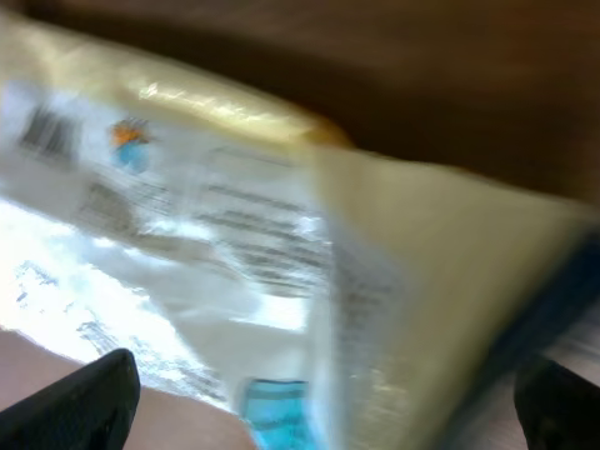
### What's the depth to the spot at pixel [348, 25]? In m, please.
0.105 metres

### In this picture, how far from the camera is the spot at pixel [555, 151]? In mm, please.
92 millimetres

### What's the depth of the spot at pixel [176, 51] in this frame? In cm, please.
13.5 centimetres

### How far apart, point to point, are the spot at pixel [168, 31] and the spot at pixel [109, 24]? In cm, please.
2.8 centimetres

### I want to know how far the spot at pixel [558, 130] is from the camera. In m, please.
0.090 metres

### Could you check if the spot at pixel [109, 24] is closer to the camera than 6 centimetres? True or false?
False

